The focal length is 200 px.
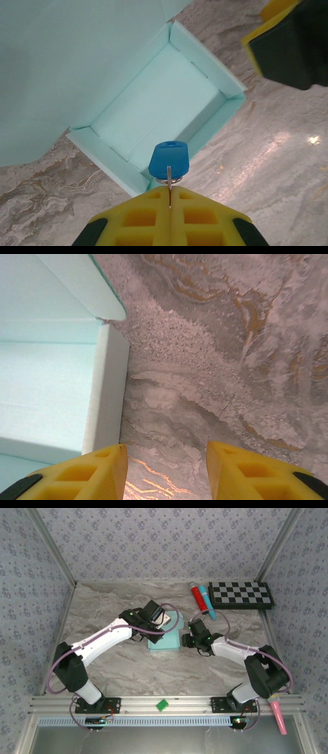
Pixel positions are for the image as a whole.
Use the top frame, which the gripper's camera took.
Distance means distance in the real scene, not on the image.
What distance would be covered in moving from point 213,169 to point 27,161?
0.629 ft

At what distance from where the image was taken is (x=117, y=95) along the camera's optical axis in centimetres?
23.6

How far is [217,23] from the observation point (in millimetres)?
239

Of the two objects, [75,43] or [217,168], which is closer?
[75,43]

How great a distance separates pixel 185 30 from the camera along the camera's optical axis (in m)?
0.198

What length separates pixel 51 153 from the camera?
24.1cm

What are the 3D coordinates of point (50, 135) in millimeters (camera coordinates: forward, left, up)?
(179, 103, -11)

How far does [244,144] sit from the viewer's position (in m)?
0.242

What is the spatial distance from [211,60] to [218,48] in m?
0.051

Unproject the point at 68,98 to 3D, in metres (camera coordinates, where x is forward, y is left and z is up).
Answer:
(0.161, 0.079, 0.020)

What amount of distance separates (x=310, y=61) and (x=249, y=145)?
12.8cm

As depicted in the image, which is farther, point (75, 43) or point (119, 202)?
point (119, 202)

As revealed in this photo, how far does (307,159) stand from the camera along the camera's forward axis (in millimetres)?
243

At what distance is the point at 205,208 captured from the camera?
0.070m

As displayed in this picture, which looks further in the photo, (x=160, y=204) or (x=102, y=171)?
(x=102, y=171)

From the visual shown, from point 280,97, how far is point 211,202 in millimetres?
217

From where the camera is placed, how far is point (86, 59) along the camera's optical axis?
0.470 ft
